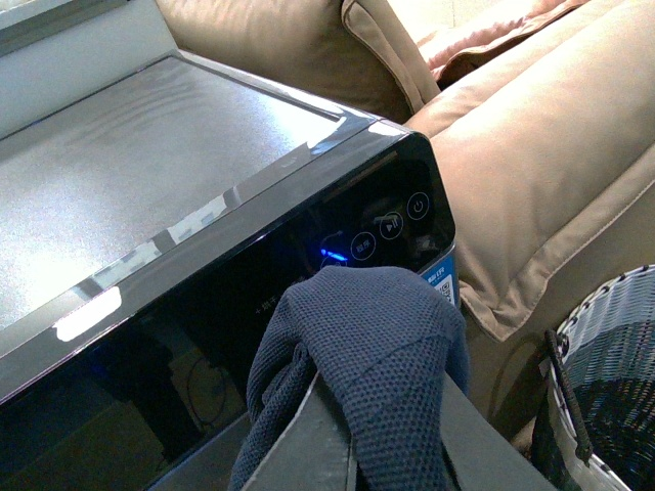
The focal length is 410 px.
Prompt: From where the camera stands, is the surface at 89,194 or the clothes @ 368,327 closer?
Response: Of the surface at 89,194 and the clothes @ 368,327, nearest the camera position is the clothes @ 368,327.

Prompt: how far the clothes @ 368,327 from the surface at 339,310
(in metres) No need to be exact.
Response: The distance separating the clothes @ 368,327 and the surface at 339,310 is roughly 0.01 metres.

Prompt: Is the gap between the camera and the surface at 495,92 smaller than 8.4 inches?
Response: No.

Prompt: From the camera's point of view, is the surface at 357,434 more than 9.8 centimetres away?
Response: No.

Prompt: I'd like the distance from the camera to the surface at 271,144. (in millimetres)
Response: The distance from the camera to the surface at 271,144 is 300 millimetres.

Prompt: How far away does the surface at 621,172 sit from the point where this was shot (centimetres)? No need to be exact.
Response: The surface at 621,172 has a depth from the camera of 44 centimetres.

